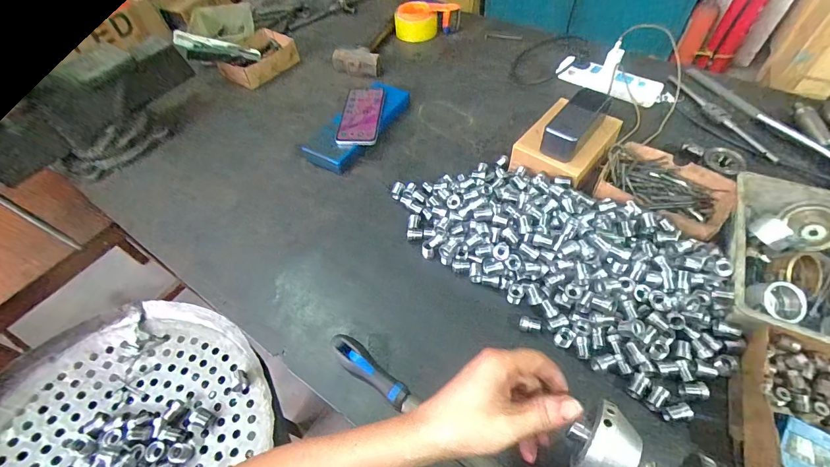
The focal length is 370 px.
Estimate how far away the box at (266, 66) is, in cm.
89.5
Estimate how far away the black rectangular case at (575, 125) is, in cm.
60.0
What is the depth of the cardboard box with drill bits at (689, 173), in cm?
57.4
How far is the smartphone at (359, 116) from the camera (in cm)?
73.0
